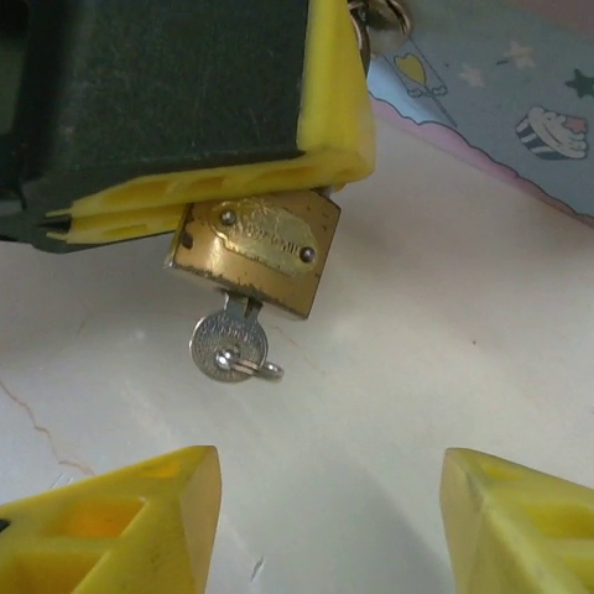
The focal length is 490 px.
**Question:** Would shoving the pastel cartoon box located at (526, 124) rightward bring it closer to the middle of the picture?
**Answer:** no

**Question:** If y counts upward from the bottom of the image, does max(y of the padlock located at (256, 248), y of the key located at (227, 343)) equal the y of the padlock located at (256, 248)?
**Answer:** yes

